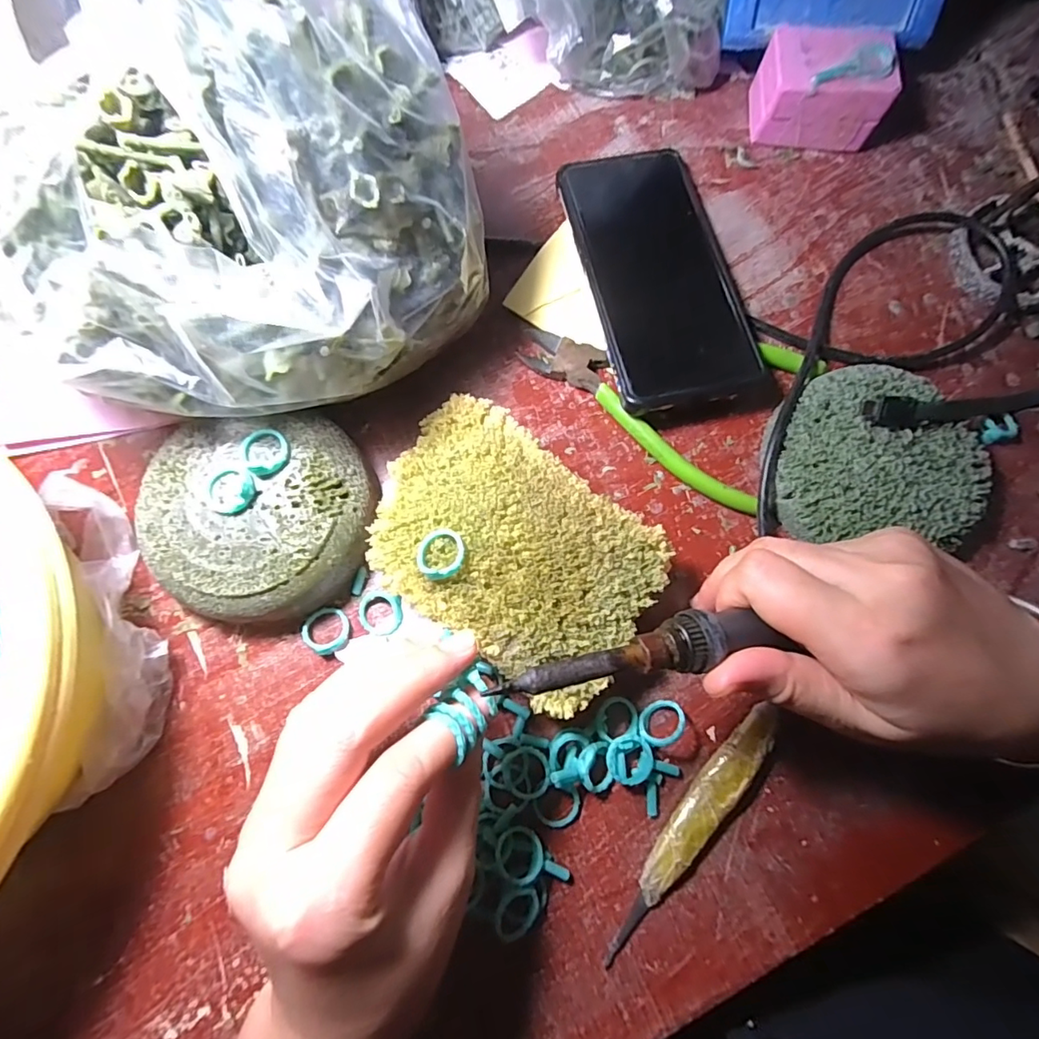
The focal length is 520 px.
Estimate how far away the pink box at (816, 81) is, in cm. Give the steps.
Edge pixels: (749, 88), (901, 88)
Physical size across the line of sight: about 9.0 cm
Size in pixels = 901 - 749 = 152 px
Distance = focal length * physical size / size in pixels = 520 * 9.0 / 152 = 30.8 cm
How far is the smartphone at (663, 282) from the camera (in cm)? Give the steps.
Edge pixels: (626, 154), (703, 403)
Physical size across the line of sight: about 14.5 cm
Size in pixels = sqrt((703 - 626)^2 + (403 - 154)^2) = 261 px
Distance = focal length * physical size / size in pixels = 520 * 14.5 / 261 = 28.9 cm
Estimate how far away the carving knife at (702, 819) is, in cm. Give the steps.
Edge pixels: (778, 716), (604, 959)
Physical size across the line of sight: about 13.4 cm
Size in pixels = sqrt((778 - 604)^2 + (959 - 716)^2) = 299 px
Distance = focal length * physical size / size in pixels = 520 * 13.4 / 299 = 23.3 cm
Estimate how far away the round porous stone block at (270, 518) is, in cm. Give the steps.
Edge pixels: (134, 508), (376, 508)
Physical size across the line of sight: about 11.6 cm
Size in pixels = 376 - 134 = 242 px
Distance = focal length * physical size / size in pixels = 520 * 11.6 / 242 = 24.9 cm
